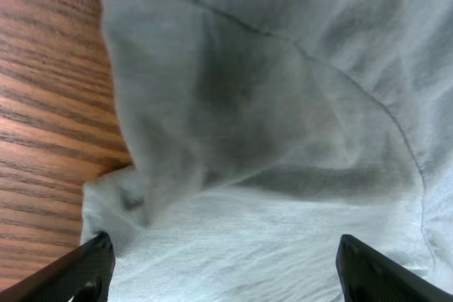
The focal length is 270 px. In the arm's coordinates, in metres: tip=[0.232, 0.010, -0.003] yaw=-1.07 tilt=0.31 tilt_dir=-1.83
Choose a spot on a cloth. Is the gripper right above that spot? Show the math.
Cloth: at (306, 107)
Going straight down, the gripper lands at: (218, 220)
Error right in the picture: about 0.028 m
Error up in the picture: about 0.046 m
Picture right, in the arm's axes = (cos(yaw), sin(yaw)) = (cos(-1.07), sin(-1.07)) = (0.480, -0.877)
Picture up, in the arm's axes = (-sin(yaw), cos(yaw)) = (0.877, 0.480)
Move = error right * picture right + error up * picture up = 0.028 * (0.480, -0.877) + 0.046 * (0.877, 0.480) = (0.054, -0.002) m
New position = tip + move = (0.232, 0.010) + (0.054, -0.002) = (0.286, 0.008) m
Length of the move = sqrt(0.054^2 + (-0.002)^2) = 0.054 m
Lined up (within 0.02 m)? 0.054 >= 0.02, so no
